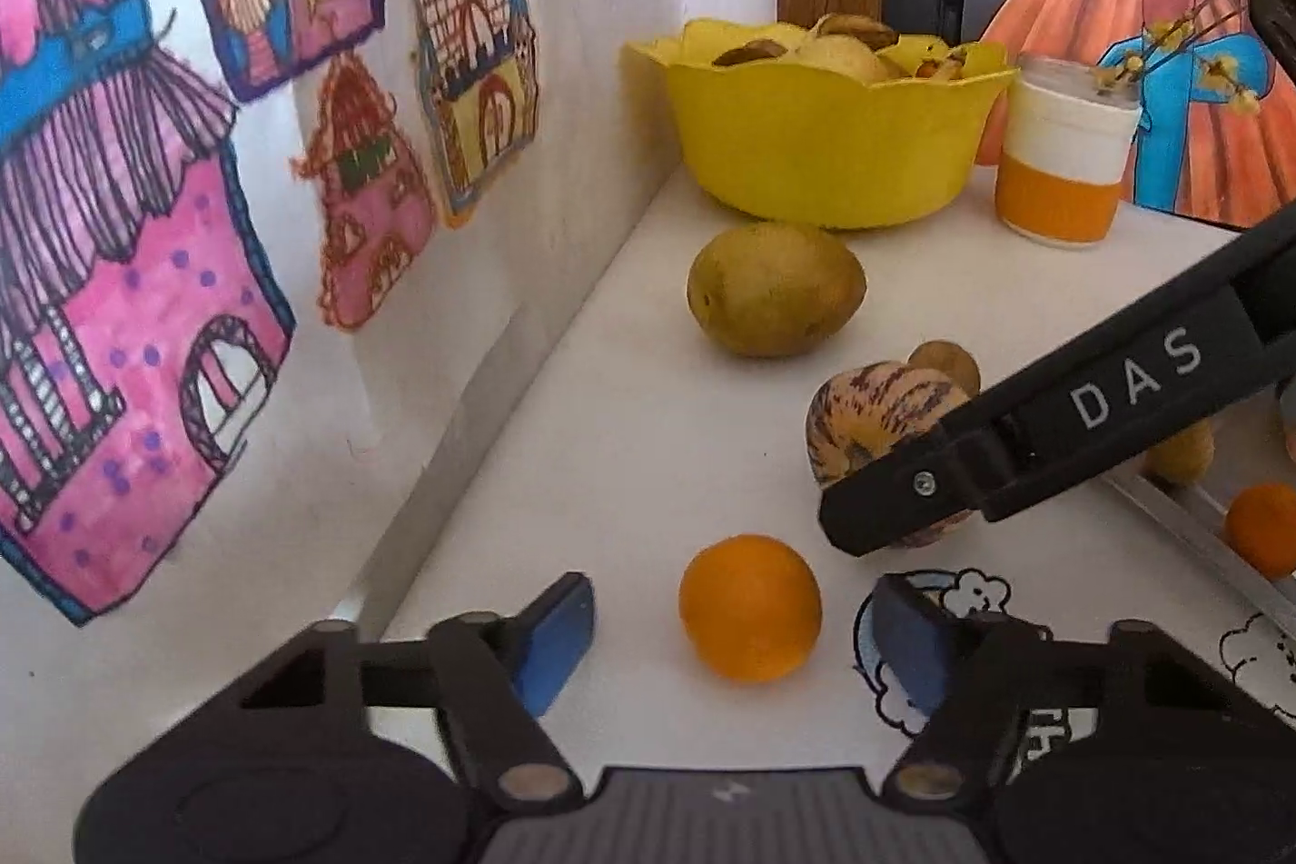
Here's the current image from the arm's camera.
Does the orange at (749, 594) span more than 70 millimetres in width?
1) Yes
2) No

2

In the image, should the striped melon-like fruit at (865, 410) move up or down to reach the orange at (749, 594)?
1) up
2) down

2

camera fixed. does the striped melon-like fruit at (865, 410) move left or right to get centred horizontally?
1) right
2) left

2

